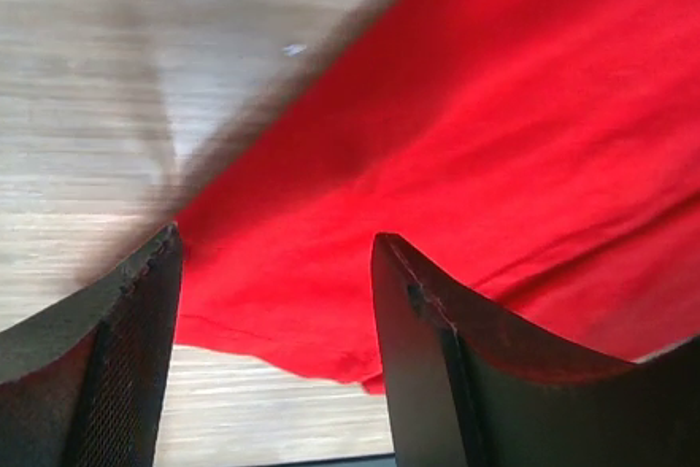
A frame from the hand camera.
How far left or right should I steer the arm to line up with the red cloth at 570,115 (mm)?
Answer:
For the red cloth at 570,115: 68mm to the right.
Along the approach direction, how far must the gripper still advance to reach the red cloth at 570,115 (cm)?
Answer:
Something like 2.0cm.
